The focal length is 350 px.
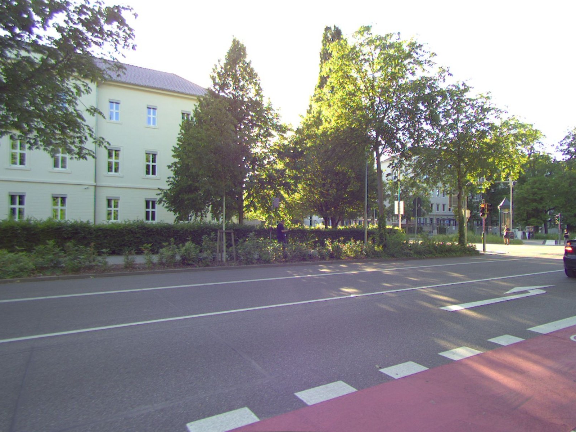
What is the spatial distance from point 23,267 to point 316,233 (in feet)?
51.6

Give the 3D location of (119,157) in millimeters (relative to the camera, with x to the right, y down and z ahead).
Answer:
(-14458, -4819, 30483)

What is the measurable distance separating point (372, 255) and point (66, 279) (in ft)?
40.6

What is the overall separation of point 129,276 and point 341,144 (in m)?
11.9

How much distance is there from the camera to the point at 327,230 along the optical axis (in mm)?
23363

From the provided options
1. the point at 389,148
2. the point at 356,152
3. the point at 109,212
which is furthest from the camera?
the point at 109,212

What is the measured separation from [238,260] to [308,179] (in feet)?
45.5

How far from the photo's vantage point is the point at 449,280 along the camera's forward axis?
9.11 m

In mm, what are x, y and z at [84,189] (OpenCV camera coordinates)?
(-16482, -2080, 28807)

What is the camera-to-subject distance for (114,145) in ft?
99.6

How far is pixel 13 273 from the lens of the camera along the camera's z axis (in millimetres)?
9934

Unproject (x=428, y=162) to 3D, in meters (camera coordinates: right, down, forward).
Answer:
(9.11, -3.35, 23.00)

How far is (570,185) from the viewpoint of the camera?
166 ft

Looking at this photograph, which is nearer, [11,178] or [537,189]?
[11,178]

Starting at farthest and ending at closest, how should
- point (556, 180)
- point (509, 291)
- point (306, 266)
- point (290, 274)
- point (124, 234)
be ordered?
1. point (556, 180)
2. point (124, 234)
3. point (306, 266)
4. point (290, 274)
5. point (509, 291)

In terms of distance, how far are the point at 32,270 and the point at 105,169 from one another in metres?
21.8

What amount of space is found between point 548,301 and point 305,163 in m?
17.4

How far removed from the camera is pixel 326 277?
9.70 metres

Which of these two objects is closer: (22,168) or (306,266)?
(306,266)

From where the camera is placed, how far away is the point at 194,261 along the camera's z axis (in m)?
13.3

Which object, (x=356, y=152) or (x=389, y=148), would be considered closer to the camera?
(x=389, y=148)

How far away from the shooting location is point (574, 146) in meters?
51.0

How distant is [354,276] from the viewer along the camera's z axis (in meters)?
10.2
